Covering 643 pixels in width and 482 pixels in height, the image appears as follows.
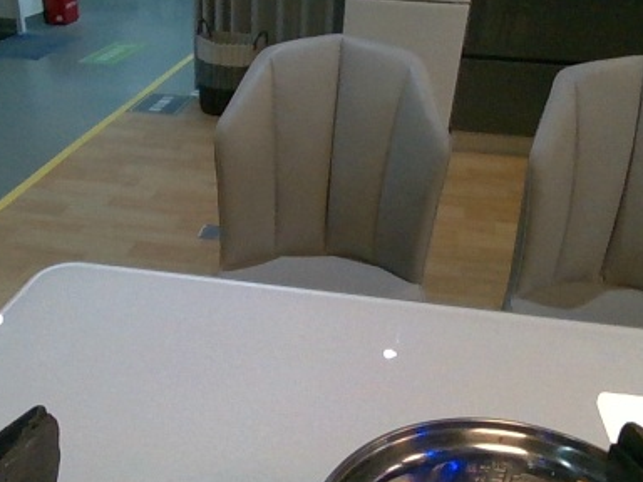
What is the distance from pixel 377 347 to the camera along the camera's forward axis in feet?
2.44

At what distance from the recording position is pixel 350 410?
0.65m

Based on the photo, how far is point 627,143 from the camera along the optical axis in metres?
1.38

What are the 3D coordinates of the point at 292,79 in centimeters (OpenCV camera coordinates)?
(-6.1, -32.0, 136.5)

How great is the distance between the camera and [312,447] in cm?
59.5

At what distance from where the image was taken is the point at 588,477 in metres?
0.39

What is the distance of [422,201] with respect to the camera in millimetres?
1371

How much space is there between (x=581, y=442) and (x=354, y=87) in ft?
3.47

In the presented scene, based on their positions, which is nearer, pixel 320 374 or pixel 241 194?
pixel 320 374

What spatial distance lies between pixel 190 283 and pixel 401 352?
0.934 feet

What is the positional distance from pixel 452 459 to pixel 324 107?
42.38 inches

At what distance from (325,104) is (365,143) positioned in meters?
0.11

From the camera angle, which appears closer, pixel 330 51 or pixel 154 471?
pixel 154 471

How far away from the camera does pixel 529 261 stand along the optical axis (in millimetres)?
1425

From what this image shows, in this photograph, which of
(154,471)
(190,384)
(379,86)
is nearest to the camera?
(154,471)

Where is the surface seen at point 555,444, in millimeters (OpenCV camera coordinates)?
(141, 123, 405)

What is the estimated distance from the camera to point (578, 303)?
145.6 cm

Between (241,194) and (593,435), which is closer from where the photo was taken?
(593,435)

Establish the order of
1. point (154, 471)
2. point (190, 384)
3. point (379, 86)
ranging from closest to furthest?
1. point (154, 471)
2. point (190, 384)
3. point (379, 86)

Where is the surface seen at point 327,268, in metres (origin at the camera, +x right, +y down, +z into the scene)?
(0.011, 0.064, 1.514)

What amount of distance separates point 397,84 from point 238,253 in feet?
1.61

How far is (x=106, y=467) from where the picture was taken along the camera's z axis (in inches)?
21.85

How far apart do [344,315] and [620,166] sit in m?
0.85
